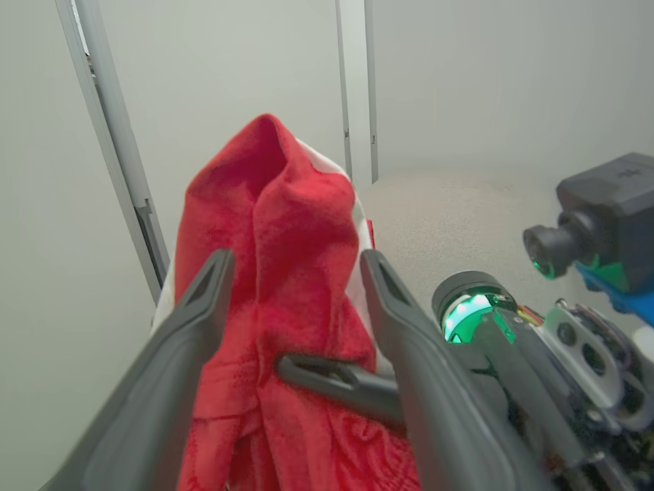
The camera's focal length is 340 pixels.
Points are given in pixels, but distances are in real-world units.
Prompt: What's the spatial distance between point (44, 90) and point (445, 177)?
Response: ~1086 millimetres

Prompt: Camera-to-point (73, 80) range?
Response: Point (73, 80) sits about 537 millimetres away.

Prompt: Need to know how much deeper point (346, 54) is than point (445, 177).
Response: 230 millimetres more distance.

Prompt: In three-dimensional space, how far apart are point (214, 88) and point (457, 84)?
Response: approx 895 millimetres

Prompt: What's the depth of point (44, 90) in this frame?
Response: I'd estimate 501 millimetres.

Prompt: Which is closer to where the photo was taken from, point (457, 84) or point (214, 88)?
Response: It looks like point (214, 88) is nearer.

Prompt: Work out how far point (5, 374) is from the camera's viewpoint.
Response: Roughly 507 millimetres from the viewpoint.

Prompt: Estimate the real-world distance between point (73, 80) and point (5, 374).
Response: 514 millimetres or so.

